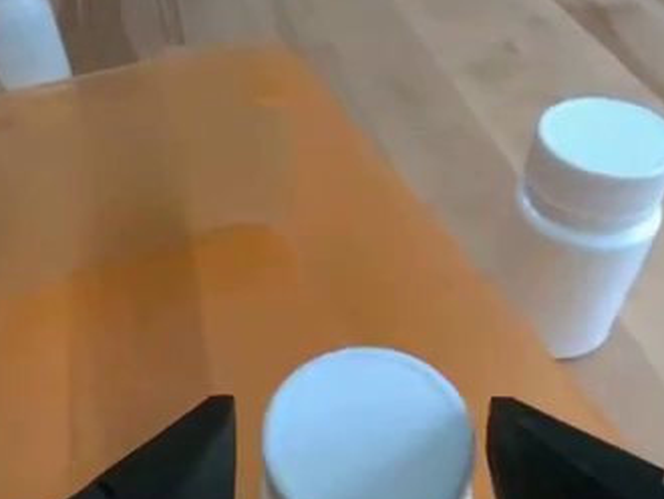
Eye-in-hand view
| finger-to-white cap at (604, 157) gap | 0.095 m |
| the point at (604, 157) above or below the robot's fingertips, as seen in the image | above |
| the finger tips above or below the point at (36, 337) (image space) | below |
